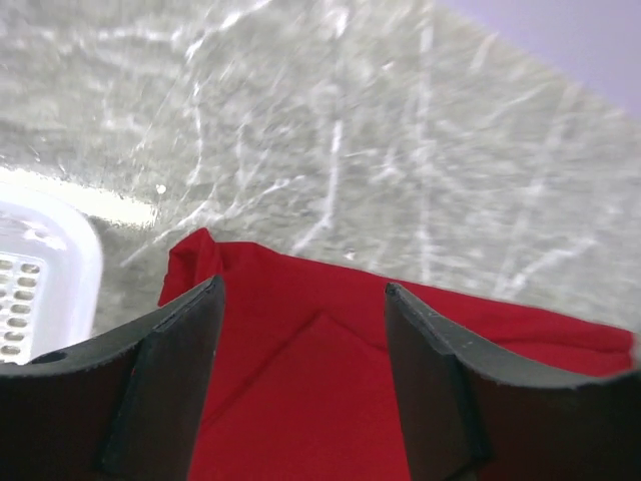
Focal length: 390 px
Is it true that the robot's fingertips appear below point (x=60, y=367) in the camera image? no
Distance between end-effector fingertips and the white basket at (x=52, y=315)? about 0.226 metres
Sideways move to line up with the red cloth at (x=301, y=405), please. left by 0.010 metres
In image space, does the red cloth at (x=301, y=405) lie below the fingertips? yes
